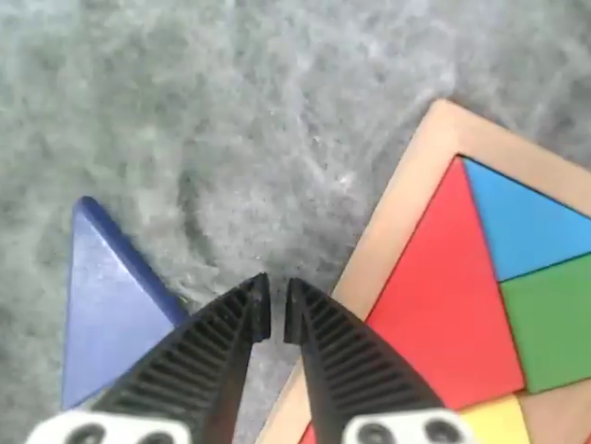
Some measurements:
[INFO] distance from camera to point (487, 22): 10.8 centimeters
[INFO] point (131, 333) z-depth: 12.5 centimeters
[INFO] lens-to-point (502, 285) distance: 11.7 centimeters
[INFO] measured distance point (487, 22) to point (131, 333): 13.0 centimeters
